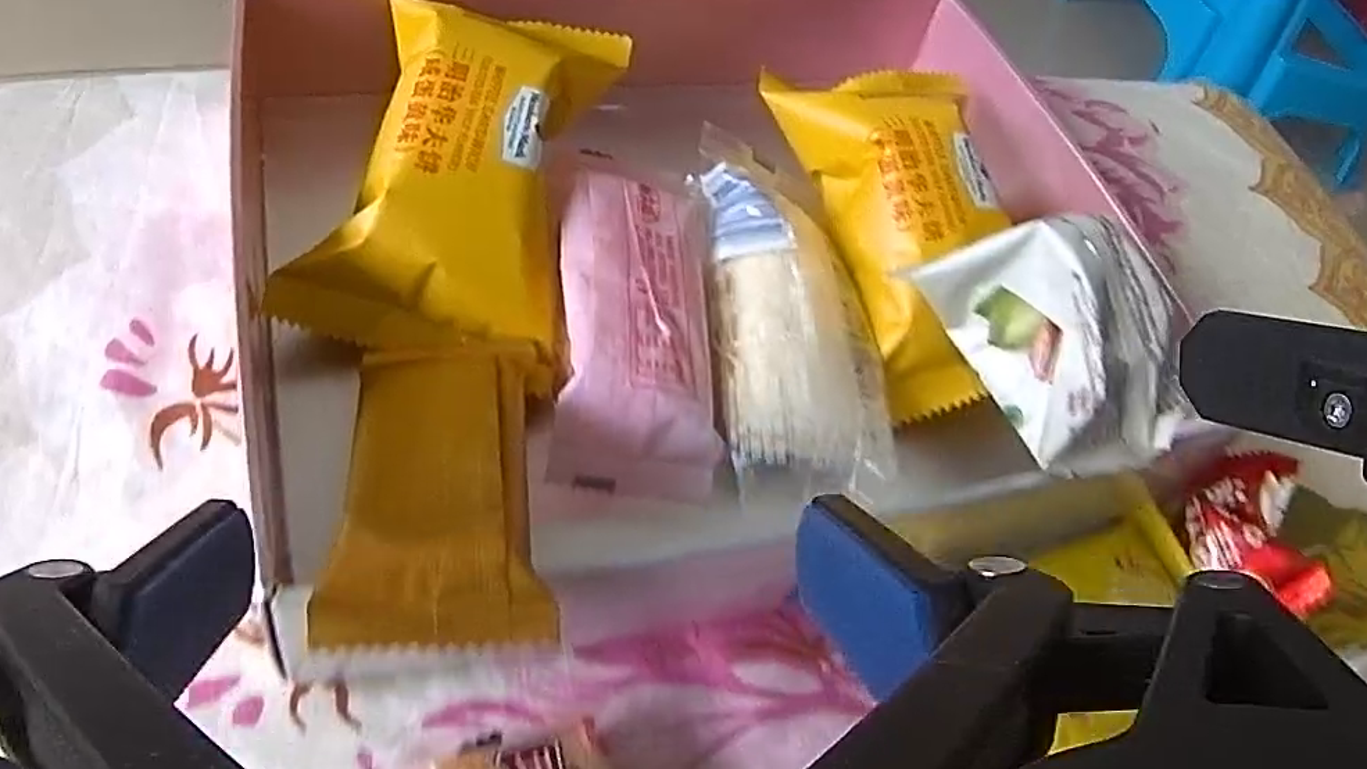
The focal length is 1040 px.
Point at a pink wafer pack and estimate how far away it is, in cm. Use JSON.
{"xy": [633, 415], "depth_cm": 22.8}
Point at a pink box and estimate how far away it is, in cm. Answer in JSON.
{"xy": [317, 57], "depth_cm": 31.8}
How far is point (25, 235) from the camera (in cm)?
28.0
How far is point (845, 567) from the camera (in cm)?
11.4
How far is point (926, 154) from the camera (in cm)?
27.7
